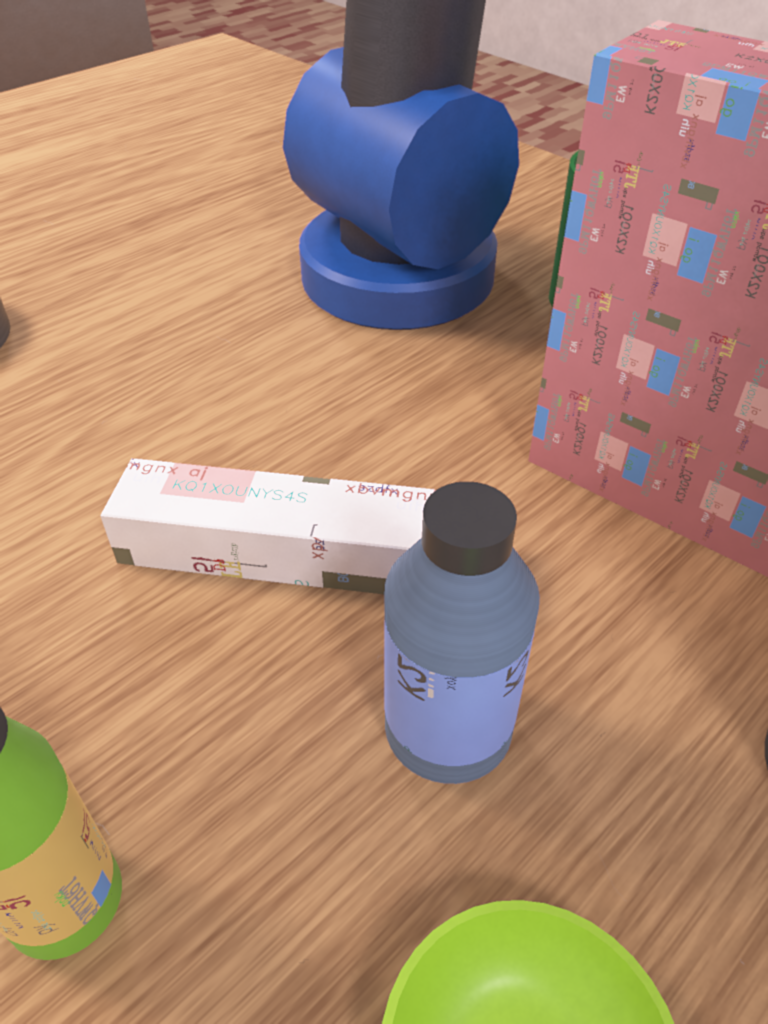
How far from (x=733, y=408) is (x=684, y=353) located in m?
0.033

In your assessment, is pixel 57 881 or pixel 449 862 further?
pixel 449 862

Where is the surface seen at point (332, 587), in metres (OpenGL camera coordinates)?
(-0.025, -0.037, -0.409)

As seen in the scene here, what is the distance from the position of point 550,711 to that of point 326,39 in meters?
4.246

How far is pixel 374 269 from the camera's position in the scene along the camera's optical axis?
558 mm

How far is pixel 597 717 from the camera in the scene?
0.360 meters

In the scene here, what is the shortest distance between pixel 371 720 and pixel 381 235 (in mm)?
309

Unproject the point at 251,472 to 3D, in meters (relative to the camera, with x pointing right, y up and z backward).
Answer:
(-0.066, 0.020, -0.417)

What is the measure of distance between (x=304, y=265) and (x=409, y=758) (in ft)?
1.211

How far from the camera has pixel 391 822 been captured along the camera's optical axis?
327 millimetres

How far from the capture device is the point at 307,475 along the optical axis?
1.534 feet

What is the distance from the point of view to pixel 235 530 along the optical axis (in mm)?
390

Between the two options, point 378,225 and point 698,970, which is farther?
point 378,225

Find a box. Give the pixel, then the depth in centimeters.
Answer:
[262, 524], 39.1 centimeters

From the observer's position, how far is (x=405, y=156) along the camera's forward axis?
481 millimetres

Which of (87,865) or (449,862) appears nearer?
(87,865)

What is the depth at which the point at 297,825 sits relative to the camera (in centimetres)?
32.6

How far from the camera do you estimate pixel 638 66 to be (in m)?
0.316
